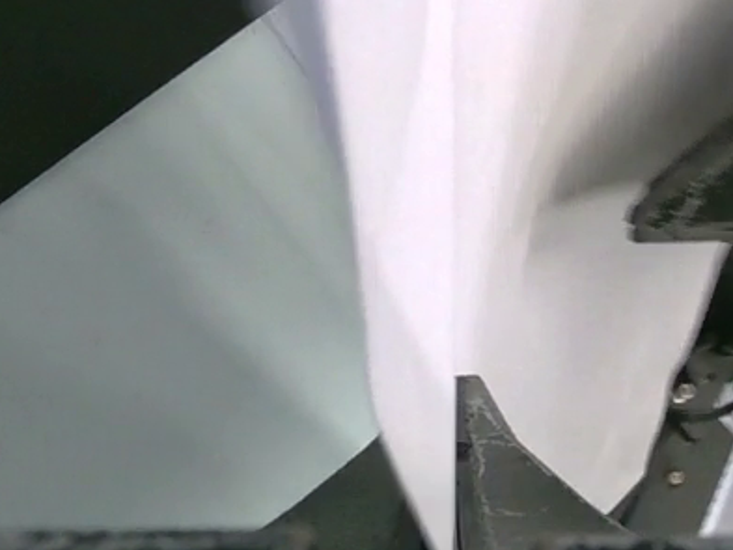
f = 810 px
Estimate depth: the surface at (x=644, y=77). around 18.7 centimetres
Estimate depth: the surface at (x=719, y=17). around 18.6 centimetres
Estimate depth: the surface at (x=247, y=411). around 36.1 centimetres
Estimate depth: the surface at (x=498, y=519). around 8.0 centimetres
Estimate depth: the surface at (x=36, y=21). around 35.7 centimetres
Estimate depth: the surface at (x=582, y=77). around 17.8 centimetres
What depth does the camera see the surface at (x=206, y=347) at? around 35.9 centimetres
What distance is there between the surface at (x=247, y=411) and the surface at (x=582, y=77)? around 23.4 centimetres
